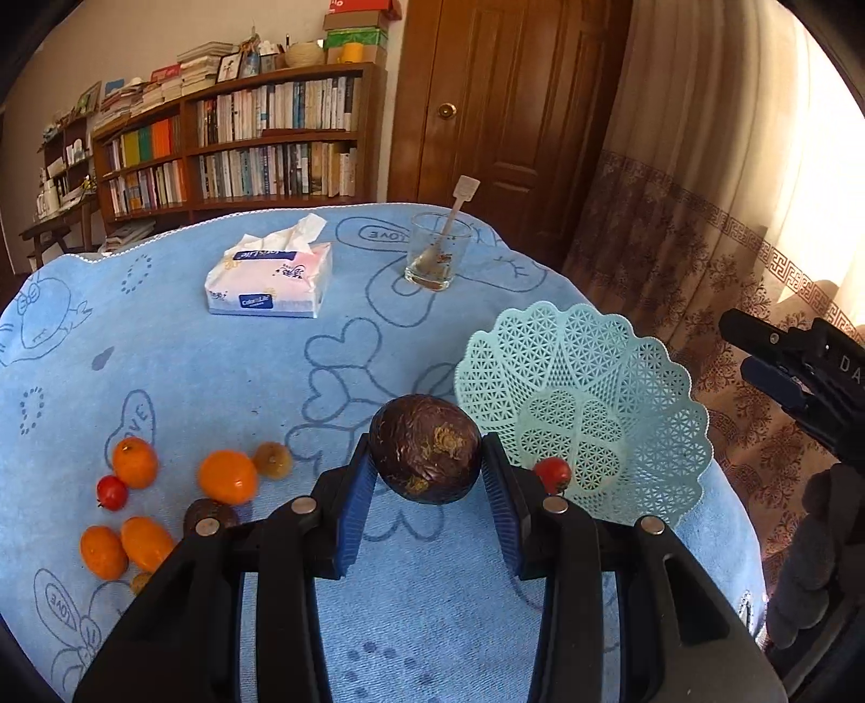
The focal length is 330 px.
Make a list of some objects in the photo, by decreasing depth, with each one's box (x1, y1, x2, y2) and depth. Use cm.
- wooden bookshelf: [91, 63, 385, 231], 97.9 cm
- clear drinking glass: [404, 213, 474, 291], 36.2 cm
- tissue pack: [205, 215, 332, 317], 29.1 cm
- light blue plastic basket: [455, 301, 712, 526], 28.8 cm
- red cherry tomato: [533, 457, 572, 494], 20.7 cm
- small brown fruit: [252, 442, 293, 480], 19.1 cm
- orange fruit: [198, 450, 258, 505], 16.9 cm

